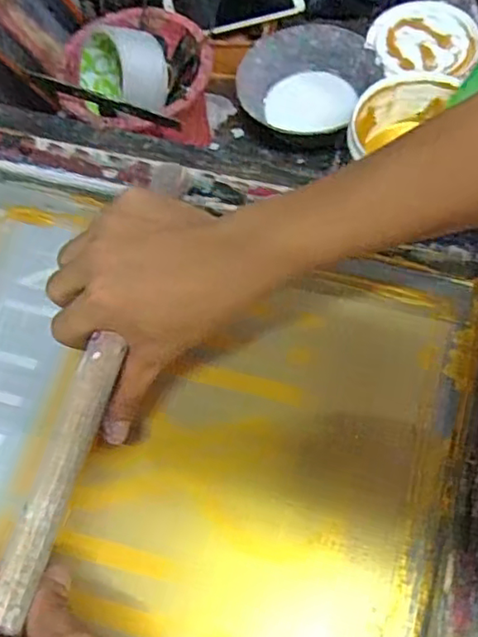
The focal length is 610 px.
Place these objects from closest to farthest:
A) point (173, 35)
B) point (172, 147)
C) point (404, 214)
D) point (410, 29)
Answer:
point (404, 214)
point (172, 147)
point (173, 35)
point (410, 29)

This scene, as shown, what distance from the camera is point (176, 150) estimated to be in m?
0.53

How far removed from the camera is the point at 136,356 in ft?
1.14

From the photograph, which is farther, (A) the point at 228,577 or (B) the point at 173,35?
(B) the point at 173,35

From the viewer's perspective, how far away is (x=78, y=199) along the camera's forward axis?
20.22 inches

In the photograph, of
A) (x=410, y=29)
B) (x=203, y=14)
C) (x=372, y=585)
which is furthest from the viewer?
(x=203, y=14)

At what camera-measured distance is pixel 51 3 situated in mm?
725

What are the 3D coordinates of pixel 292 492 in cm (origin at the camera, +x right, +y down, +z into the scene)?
(3.6, 11.6, 39.9)

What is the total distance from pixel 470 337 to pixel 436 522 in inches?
5.21

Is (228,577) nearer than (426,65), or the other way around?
(228,577)

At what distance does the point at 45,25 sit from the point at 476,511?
2.203ft

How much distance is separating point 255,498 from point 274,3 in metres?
0.62

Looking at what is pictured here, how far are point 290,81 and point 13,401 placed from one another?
49.5cm

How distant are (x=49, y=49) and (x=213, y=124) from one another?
196 mm

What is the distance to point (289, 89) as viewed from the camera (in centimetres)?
73.5

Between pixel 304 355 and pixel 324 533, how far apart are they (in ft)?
0.41

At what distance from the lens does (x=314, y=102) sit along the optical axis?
28.64 inches

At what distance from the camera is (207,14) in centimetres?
80.2

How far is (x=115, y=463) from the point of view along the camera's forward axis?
41.4 centimetres

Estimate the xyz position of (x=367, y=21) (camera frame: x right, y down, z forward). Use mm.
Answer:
(161, -366, 759)

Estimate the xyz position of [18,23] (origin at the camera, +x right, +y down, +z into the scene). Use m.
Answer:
(-0.234, -0.316, 0.692)

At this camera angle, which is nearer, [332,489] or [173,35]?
[332,489]

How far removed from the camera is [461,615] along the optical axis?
32.3cm
